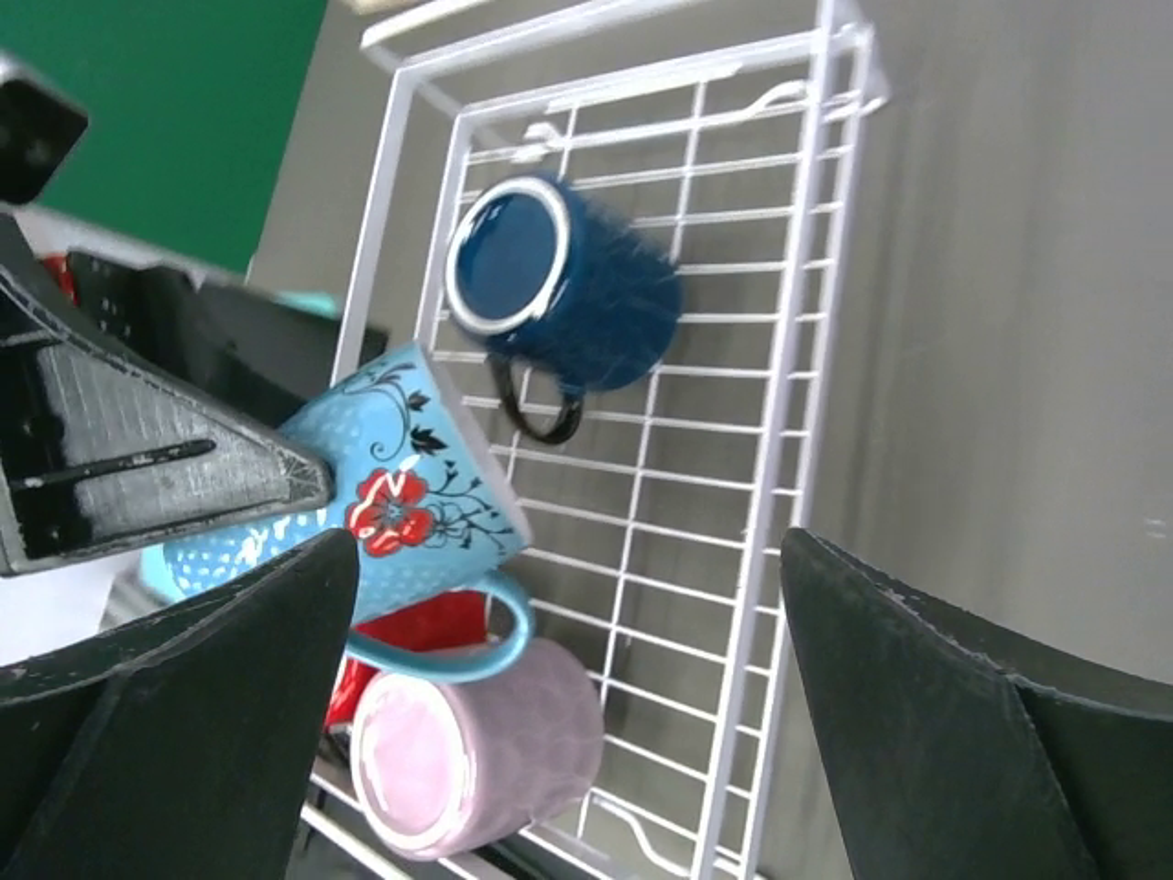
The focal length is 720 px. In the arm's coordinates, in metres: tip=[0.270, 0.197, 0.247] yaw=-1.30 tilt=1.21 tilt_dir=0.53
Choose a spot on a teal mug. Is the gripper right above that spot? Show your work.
Teal mug: pixel (429, 508)
Going straight down, the gripper lands at: (853, 595)
Offset right in the image ≈ -0.070 m
Offset up in the image ≈ 0.018 m
Image right, in the arm's axes = (cos(yaw), sin(yaw)) = (cos(-1.30), sin(-1.30)) = (0.267, -0.964)
Image up, in the arm's axes = (-sin(yaw), cos(yaw)) = (0.964, 0.267)
Move = offset right × image right + offset up × image up = -0.070 × (0.267, -0.964) + 0.018 × (0.964, 0.267) = (-0.001, 0.072) m
New position = tip + move = (0.270, 0.197) + (-0.001, 0.072) = (0.269, 0.269) m
Distance to move = √((-0.001)² + 0.072²) = 0.072 m
Lined up (within 0.02 m)? 0.072 ≥ 0.02, so no
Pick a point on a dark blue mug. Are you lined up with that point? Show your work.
Dark blue mug: pixel (556, 285)
Going straight down, the gripper lands at: (853, 595)
Offset right in the image ≈ -0.076 m
Offset up in the image ≈ 0.123 m
Image right, in the arm's axes = (cos(yaw), sin(yaw)) = (cos(-1.30), sin(-1.30)) = (0.267, -0.964)
Image up, in the arm's axes = (-sin(yaw), cos(yaw)) = (0.964, 0.267)
Move = offset right × image right + offset up × image up = -0.076 × (0.267, -0.964) + 0.123 × (0.964, 0.267) = (0.098, 0.106) m
New position = tip + move = (0.270, 0.197) + (0.098, 0.106) = (0.368, 0.303) m
Distance to move = √(0.098² + 0.106²) = 0.144 m
Lined up (within 0.02 m)? 0.144 ≥ 0.02, so no
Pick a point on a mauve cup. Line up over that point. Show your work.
Mauve cup: pixel (459, 765)
Going straight down, the gripper lands at: (853, 595)
Offset right in the image ≈ -0.130 m
Offset up in the image ≈ -0.070 m
Image right, in the arm's axes = (cos(yaw), sin(yaw)) = (cos(-1.30), sin(-1.30)) = (0.267, -0.964)
Image up, in the arm's axes = (-sin(yaw), cos(yaw)) = (0.964, 0.267)
Move = offset right × image right + offset up × image up = -0.130 × (0.267, -0.964) + (-0.070) × (0.964, 0.267) = (-0.102, 0.107) m
New position = tip + move = (0.270, 0.197) + (-0.102, 0.107) = (0.168, 0.304) m
Distance to move = √((-0.102)² + 0.107²) = 0.148 m
Lined up before moving (within 0.02 m)? 0.148 ≥ 0.02, so no
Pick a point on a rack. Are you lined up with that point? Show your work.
Rack: pixel (723, 145)
Going straight down, the gripper lands at: (853, 595)
Offset right in the image ≈ -0.046 m
Offset up in the image ≈ 0.254 m
Image right, in the arm's axes = (cos(yaw), sin(yaw)) = (cos(-1.30), sin(-1.30)) = (0.267, -0.964)
Image up, in the arm's axes = (-sin(yaw), cos(yaw)) = (0.964, 0.267)
Move = offset right × image right + offset up × image up = -0.046 × (0.267, -0.964) + 0.254 × (0.964, 0.267) = (0.233, 0.112) m
New position = tip + move = (0.270, 0.197) + (0.233, 0.112) = (0.503, 0.309) m
Distance to move = √(0.233² + 0.112²) = 0.259 m
Lined up (within 0.02 m)? 0.259 ≥ 0.02, so no
